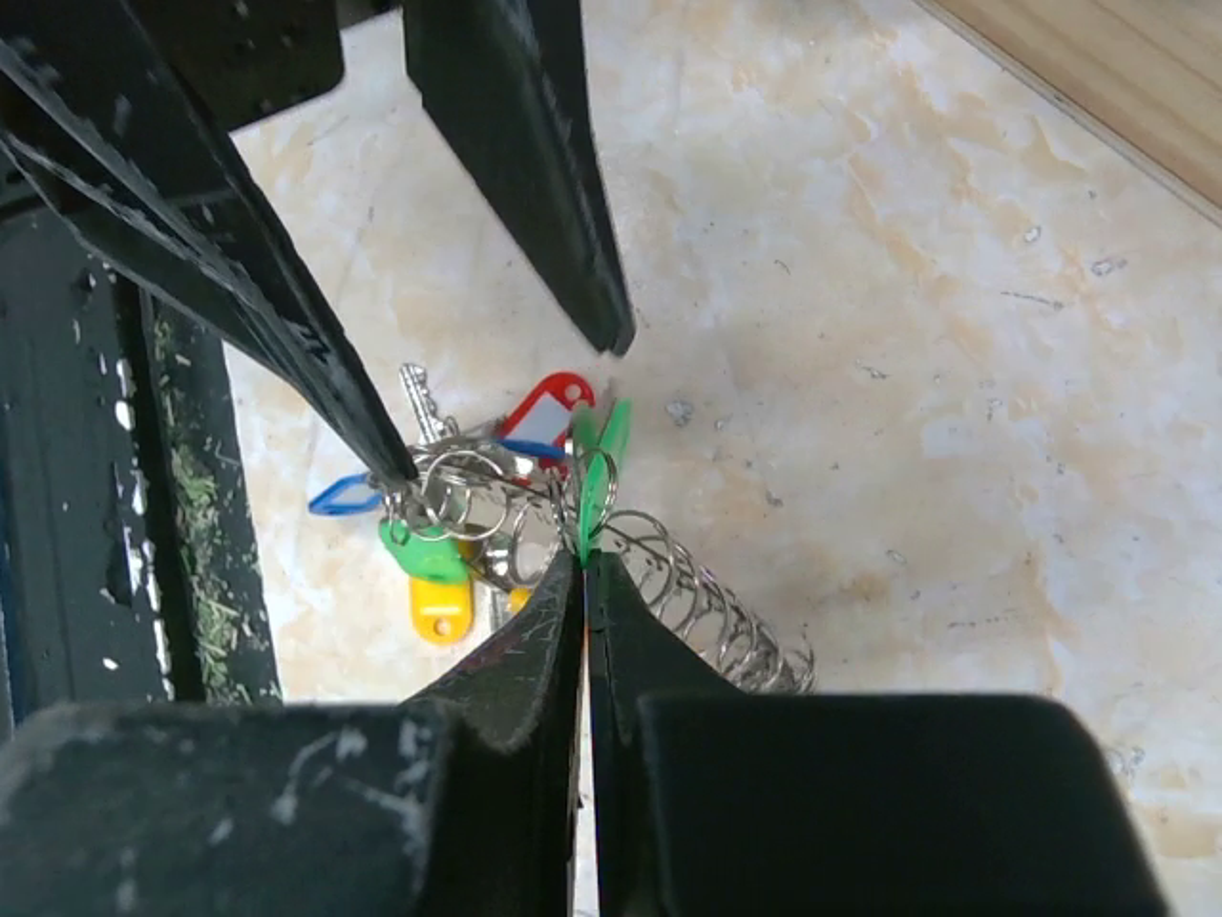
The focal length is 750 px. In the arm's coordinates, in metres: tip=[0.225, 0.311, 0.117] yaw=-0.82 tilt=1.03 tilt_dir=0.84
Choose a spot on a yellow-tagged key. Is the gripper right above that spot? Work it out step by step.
Yellow-tagged key: pixel (443, 610)
Where the gripper would land: (640, 571)
Offset right in the image ≈ -0.067 m
Offset up in the image ≈ -0.014 m
Image right, in the arm's axes = (cos(yaw), sin(yaw)) = (cos(-0.82), sin(-0.82)) = (0.682, -0.731)
Image up, in the arm's axes = (-sin(yaw), cos(yaw)) = (0.731, 0.682)
Move = offset right × image right + offset up × image up = -0.067 × (0.682, -0.731) + (-0.014) × (0.731, 0.682) = (-0.056, 0.039) m
Target = tip + move = (0.225, 0.311) + (-0.056, 0.039) = (0.169, 0.350) m
Distance to move = √((-0.056)² + 0.039²) = 0.068 m
Lined up (within 0.02 m)? 0.068 ≥ 0.02, so no
